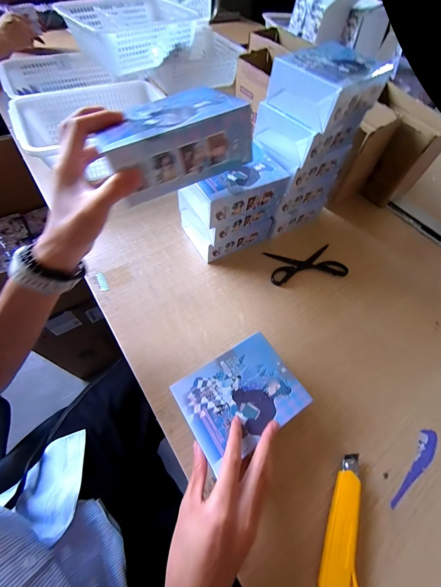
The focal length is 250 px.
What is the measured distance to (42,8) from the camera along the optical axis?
1056mm

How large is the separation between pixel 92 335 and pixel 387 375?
0.905 metres

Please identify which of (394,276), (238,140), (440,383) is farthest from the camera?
(394,276)

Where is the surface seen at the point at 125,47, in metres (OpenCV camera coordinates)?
(-0.244, -0.634, 0.635)

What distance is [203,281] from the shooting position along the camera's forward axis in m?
0.476

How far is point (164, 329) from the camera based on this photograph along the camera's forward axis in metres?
0.418

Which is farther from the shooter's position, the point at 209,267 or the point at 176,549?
the point at 209,267

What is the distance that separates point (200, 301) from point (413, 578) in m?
0.433

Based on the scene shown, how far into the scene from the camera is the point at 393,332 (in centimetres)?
43.7

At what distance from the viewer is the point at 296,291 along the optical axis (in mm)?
476

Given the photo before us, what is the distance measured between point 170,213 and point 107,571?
2.049 ft

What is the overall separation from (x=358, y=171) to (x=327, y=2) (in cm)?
72.6

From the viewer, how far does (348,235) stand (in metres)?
0.559

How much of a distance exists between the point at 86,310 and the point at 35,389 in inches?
21.86

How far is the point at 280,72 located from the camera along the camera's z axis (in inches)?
13.76

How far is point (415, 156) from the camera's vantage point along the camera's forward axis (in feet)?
1.659

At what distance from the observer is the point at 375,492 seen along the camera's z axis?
0.315m

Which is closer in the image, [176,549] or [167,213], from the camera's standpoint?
[176,549]

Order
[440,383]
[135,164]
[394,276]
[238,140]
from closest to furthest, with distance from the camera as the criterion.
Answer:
[135,164]
[238,140]
[440,383]
[394,276]

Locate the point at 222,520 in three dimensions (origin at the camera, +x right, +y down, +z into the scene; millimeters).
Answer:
(2, 206, 224)

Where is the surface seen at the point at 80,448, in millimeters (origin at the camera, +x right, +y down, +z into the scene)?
(-253, 281, 446)

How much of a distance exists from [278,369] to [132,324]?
9.85 inches
